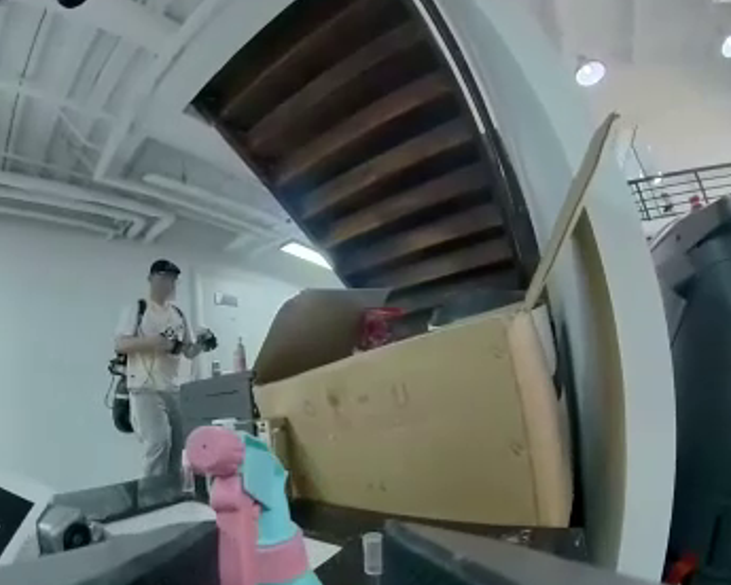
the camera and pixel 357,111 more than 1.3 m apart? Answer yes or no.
yes
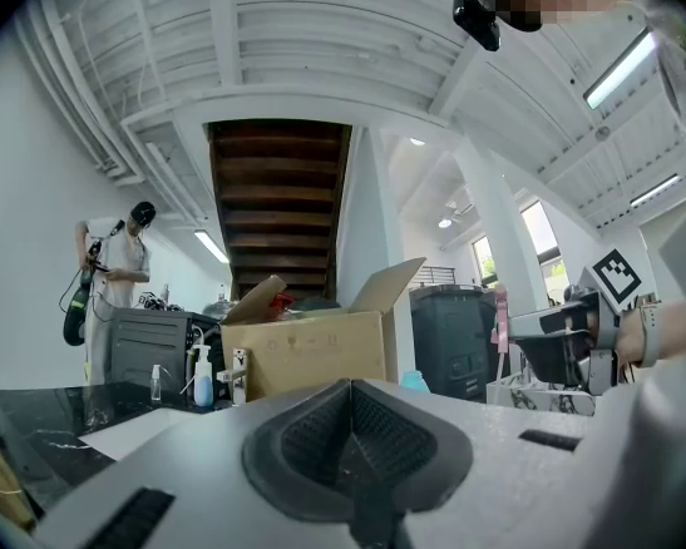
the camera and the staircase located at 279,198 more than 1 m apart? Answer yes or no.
yes
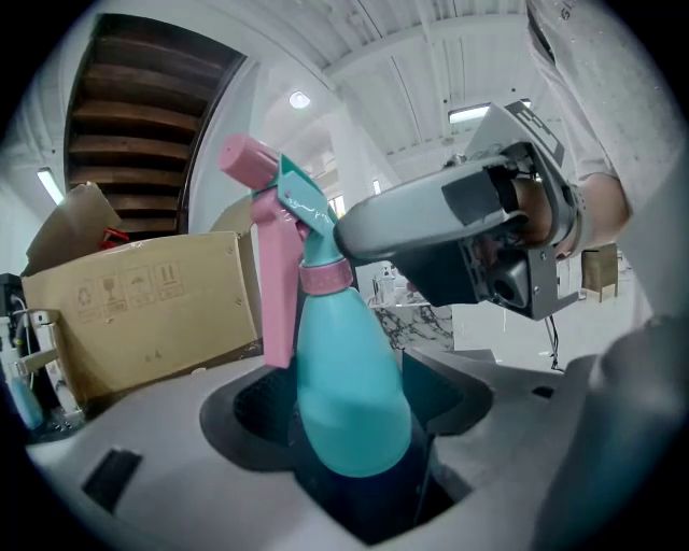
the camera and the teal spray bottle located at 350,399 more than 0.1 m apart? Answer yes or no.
no
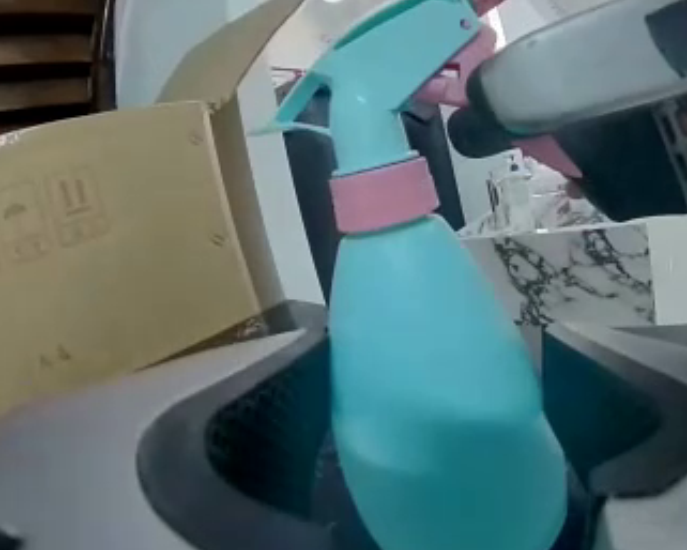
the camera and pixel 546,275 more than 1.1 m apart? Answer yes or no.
no
